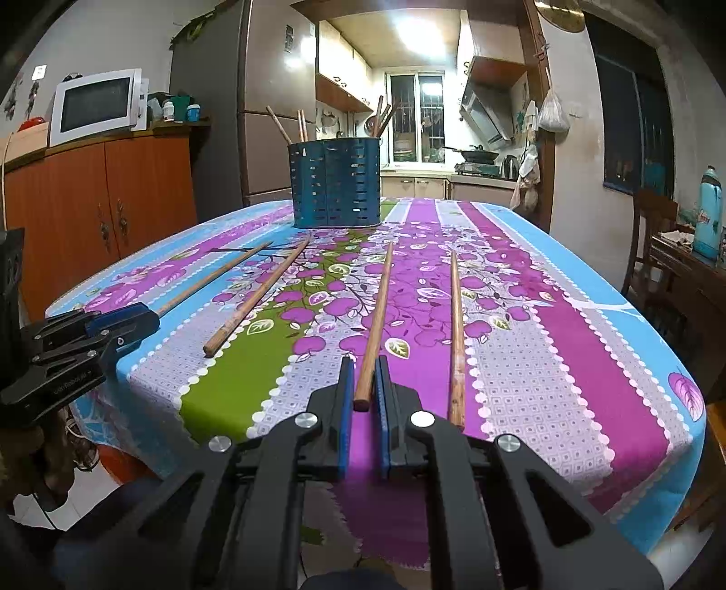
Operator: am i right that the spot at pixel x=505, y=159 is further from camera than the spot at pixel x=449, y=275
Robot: Yes
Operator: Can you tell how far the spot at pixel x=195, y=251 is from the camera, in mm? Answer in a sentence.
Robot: The spot at pixel x=195, y=251 sits about 365 mm away.
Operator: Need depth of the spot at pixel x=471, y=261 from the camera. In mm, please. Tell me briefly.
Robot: About 272 mm.
